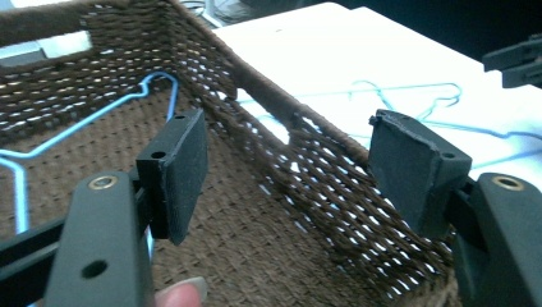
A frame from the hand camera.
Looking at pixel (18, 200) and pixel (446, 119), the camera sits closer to pixel (18, 200).
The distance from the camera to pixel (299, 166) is 23.6 centimetres.
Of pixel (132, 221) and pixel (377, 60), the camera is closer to pixel (132, 221).
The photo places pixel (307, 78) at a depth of 43.9 centimetres.
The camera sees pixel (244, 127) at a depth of 27.5 centimetres.
